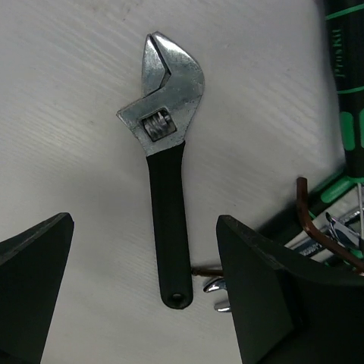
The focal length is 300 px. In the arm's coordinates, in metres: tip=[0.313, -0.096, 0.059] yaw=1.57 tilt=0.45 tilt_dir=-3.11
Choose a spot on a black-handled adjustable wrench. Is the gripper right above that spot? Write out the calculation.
Black-handled adjustable wrench: at (169, 190)
Spot straight below the gripper: (147, 185)
Error right in the image ≈ 0.014 m
Error up in the image ≈ 0.002 m
Image right, in the arm's axes = (cos(yaw), sin(yaw)) = (cos(1.57), sin(1.57)) = (0.001, 1.000)
Image up, in the arm's axes = (-sin(yaw), cos(yaw)) = (-1.000, 0.001)
Move = error right · image right + error up · image up = 0.014 · (0.001, 1.000) + 0.002 · (-1.000, 0.001) = (-0.002, 0.014) m
New position = tip + move = (0.313, -0.096) + (-0.002, 0.014) = (0.311, -0.082) m
Distance to move = √((-0.002)² + 0.014²) = 0.014 m
Lined up (within 0.02 m)? 0.014 < 0.02, so yes
